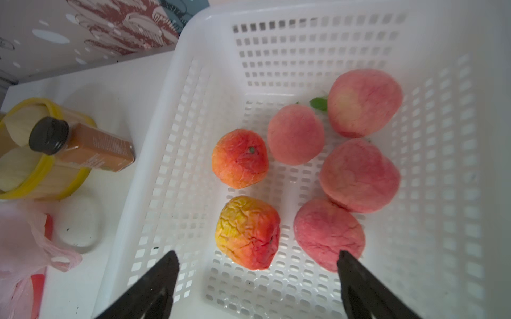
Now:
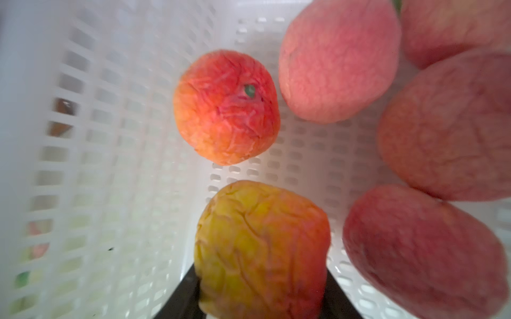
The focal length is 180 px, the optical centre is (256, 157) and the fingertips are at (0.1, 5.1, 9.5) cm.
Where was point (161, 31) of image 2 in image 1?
[206, 116]
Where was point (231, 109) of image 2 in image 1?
[242, 159]
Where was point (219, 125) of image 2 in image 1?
[236, 167]
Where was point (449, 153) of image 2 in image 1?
[337, 185]
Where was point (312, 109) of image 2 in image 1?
[283, 159]
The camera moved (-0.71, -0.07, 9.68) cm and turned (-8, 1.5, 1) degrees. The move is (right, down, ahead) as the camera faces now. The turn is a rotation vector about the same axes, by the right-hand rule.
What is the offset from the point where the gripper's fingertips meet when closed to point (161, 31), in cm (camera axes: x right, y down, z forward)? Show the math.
Match in image 1: (206, 116)
Lens distortion: small
Without the rotation = (206, 116) rotated by (8, -1.5, -1) degrees = (198, 89)
Disparity in y = 89 - 31 = 58 px
Pixels from centre = 89 - 157 = -68 px
Depth = (focal length × move down - pixels from centre × move ahead) / disparity = (180 × (-0.07) - (-68) × 9.68) / 58 = (-12.6 - (-658.24)) / 58 = 645.64 / 58 = 11.1 cm
Right of the camera ≈ -5.9 cm
Down from the camera ≈ -7.3 cm
From the fingertips = (right, down, depth) - fingertips = (-5.9, -7.3, 11.1) - (0.1, 5.1, 9.5) = (-6.0, -12.4, 1.6) cm
Between the fingers? no
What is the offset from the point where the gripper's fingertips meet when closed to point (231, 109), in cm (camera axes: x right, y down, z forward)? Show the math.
Match in image 1: (242, 159)
Lens distortion: small, but non-square pixels can throw off triangulation
Estimated depth ≈ 9.2 cm
Right of the camera = (x - centre x) × depth / focal length = (231 - 256) × 9.2 / 180 = -1.3 cm
Down from the camera = (y - centre y) × depth / focal length = (109 - 157) × 9.2 / 180 = -2.5 cm
From the fingertips = (right, down, depth) - fingertips = (-1.3, -2.5, 9.2) - (0.1, 5.1, 9.5) = (-1.4, -7.6, -0.3) cm
Between the fingers? no
